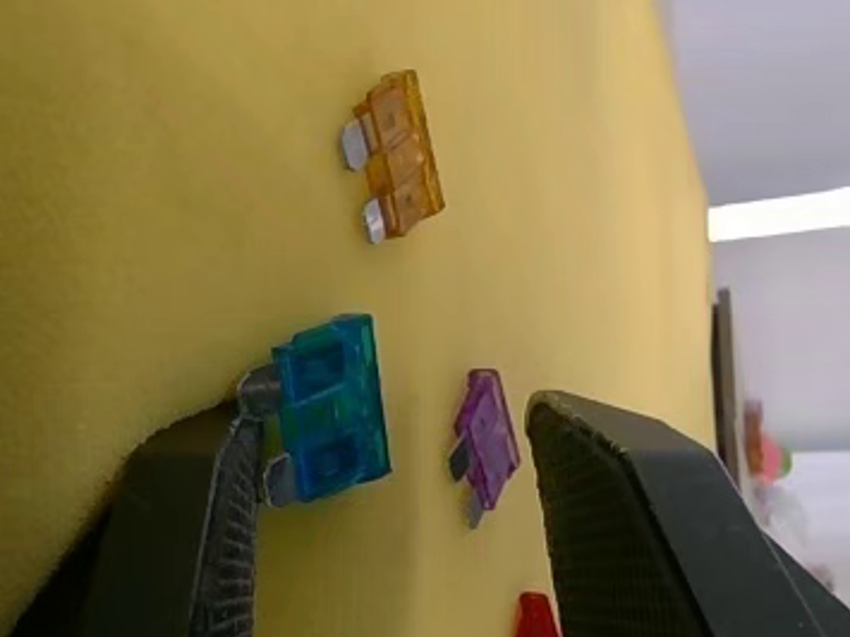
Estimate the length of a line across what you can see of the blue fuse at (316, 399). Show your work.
True span ≈ 1.7 cm
Edges: (297, 334), (342, 490)
Span in pixels = √((342 − 297)² + (490 − 334)²) = 162 px
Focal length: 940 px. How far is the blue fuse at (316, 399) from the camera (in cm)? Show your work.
Depth = focal length × true span ÷ span in pixels = 940 × 1.7 ÷ 162 = 9.9 cm
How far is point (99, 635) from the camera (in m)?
0.061
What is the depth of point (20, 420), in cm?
6.8
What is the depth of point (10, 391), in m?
0.068
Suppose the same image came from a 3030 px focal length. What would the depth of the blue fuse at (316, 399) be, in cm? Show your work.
Depth = focal length × true span ÷ span in pixels = 3030 × 1.7 ÷ 162 = 31.8 cm
